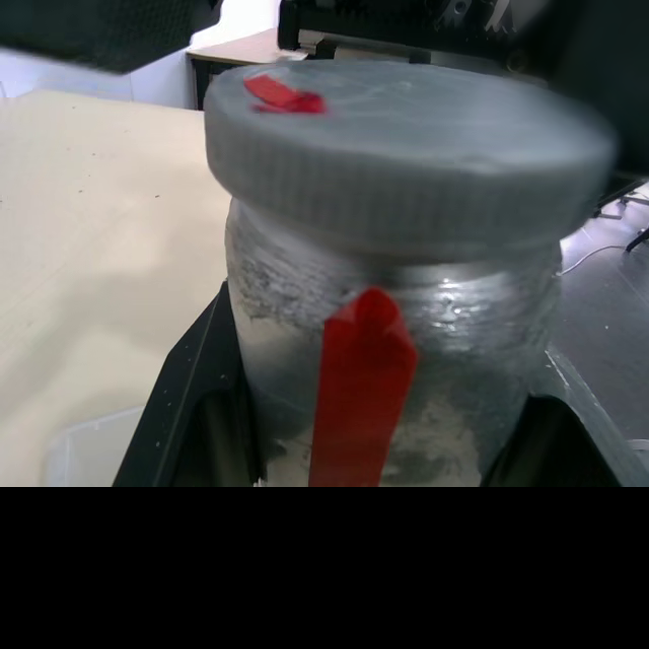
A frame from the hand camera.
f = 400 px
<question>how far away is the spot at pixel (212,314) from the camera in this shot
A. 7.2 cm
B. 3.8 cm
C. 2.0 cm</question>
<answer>A</answer>
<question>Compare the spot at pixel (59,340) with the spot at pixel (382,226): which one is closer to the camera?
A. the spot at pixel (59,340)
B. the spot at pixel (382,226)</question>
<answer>B</answer>
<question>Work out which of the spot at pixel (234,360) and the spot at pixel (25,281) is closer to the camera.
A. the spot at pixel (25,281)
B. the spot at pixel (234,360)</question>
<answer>B</answer>
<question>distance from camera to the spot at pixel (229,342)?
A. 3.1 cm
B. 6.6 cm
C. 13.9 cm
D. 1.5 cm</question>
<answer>B</answer>
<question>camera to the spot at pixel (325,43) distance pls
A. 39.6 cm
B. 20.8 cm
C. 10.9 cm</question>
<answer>C</answer>
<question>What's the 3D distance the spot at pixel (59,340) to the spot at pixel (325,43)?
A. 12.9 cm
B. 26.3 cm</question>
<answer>B</answer>
